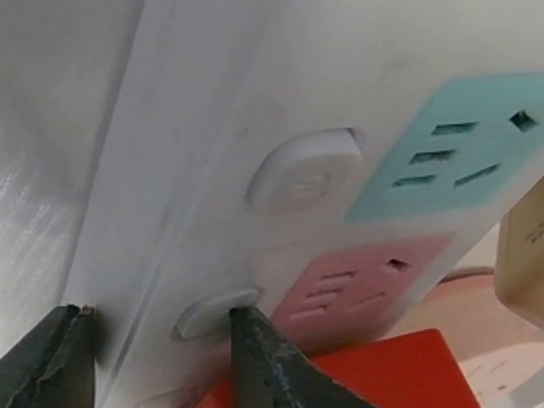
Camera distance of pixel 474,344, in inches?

Around 10.0 inches.

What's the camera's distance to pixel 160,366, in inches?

Around 5.9 inches.

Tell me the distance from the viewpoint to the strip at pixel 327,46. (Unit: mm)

Around 92 millimeters.

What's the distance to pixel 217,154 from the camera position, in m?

Around 0.102 meters.

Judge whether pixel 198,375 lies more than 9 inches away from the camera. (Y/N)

N.

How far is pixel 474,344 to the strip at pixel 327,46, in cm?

Around 18.3 centimeters.

